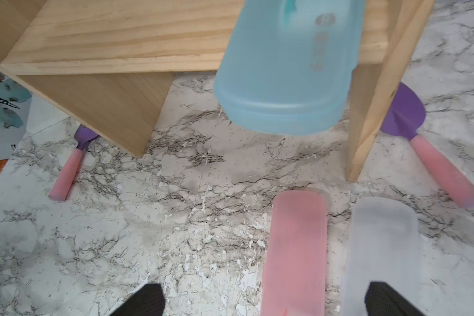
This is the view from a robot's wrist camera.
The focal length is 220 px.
forward gripper travel left to the purple trowel at pixel (405, 116):
27.2 cm
the purple trowel at pixel (405, 116) horizontal offset from tool tip:
22.0 cm right
